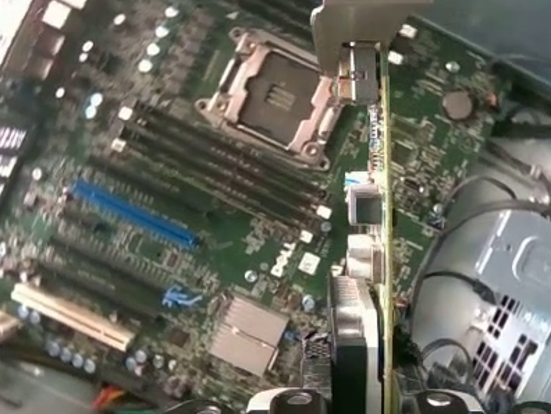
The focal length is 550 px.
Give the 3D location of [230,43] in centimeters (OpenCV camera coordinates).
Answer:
(-3.1, -11.4, 38.4)

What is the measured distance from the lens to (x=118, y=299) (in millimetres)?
396

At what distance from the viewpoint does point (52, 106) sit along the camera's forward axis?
1.294ft

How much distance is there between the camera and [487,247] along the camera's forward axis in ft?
0.99

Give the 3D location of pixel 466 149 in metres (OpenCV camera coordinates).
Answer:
(0.135, -0.040, 0.375)

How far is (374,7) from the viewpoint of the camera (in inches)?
5.17

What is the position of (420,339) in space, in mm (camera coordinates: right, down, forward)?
(106, 96, 392)

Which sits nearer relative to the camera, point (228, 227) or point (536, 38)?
point (536, 38)

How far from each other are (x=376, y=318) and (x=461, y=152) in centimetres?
26.6

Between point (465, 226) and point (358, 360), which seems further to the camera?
point (465, 226)

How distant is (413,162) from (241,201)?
12.4 centimetres

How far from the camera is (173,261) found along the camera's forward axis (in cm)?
39.3

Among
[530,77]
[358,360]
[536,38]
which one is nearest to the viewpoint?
[358,360]

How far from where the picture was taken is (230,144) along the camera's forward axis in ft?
1.26

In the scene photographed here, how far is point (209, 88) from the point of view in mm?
386

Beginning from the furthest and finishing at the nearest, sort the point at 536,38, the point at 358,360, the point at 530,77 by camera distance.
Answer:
the point at 530,77, the point at 536,38, the point at 358,360

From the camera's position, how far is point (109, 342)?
0.39 meters

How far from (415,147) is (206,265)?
6.64 inches

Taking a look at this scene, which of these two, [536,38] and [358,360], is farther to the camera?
[536,38]

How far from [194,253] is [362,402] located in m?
0.27

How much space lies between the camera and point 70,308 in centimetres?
39.0

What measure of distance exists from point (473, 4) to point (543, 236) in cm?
13.9

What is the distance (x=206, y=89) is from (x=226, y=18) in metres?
0.05
